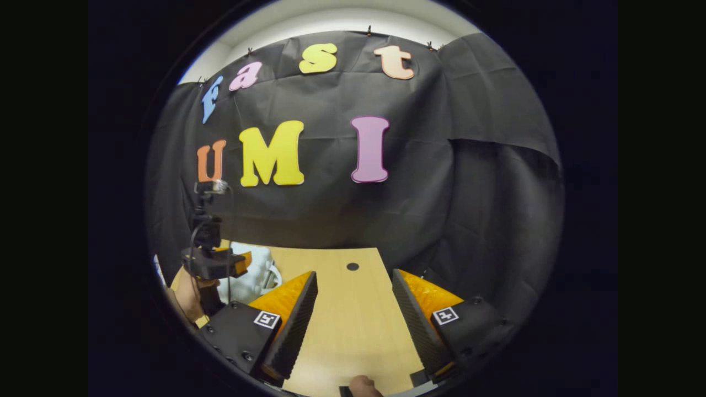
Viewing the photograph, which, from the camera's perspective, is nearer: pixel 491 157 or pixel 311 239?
pixel 491 157

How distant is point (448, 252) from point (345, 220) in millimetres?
573

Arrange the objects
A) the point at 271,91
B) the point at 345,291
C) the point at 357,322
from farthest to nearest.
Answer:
the point at 271,91
the point at 345,291
the point at 357,322

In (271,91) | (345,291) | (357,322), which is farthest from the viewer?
(271,91)

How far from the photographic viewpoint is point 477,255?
60.5cm

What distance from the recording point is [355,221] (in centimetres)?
75.6

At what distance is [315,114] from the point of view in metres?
0.643

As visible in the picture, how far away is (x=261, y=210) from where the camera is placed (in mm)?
736

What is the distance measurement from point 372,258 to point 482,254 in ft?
1.673

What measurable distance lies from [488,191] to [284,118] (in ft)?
3.113

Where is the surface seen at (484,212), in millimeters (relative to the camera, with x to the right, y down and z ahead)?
(559, 55, 592)

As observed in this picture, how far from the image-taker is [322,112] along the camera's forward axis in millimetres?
642

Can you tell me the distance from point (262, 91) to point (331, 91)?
361 millimetres

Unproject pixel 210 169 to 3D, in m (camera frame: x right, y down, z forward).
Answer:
(-0.813, -0.205, 0.721)

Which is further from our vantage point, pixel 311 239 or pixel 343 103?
pixel 311 239

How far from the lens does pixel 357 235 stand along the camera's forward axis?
0.780 metres

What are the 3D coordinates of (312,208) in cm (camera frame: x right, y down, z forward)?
(-17.8, 3.6, 72.6)

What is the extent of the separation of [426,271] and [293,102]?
1.260 m

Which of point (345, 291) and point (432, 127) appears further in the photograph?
point (432, 127)

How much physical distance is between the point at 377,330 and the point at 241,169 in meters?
0.927

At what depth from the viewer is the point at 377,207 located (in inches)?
29.34

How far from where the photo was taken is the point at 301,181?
0.697m

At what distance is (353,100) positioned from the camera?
639 mm
